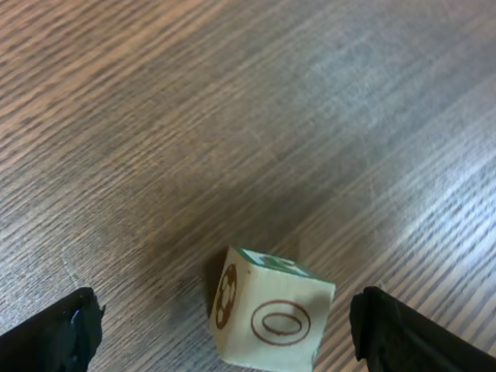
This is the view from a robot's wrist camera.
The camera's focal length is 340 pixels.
Query: Relative to my gripper, is the cube on the left or the right?
Result: right
Query: How far does the camera sit from the cube, in centimeters? Round it. Just the number.
Result: 10
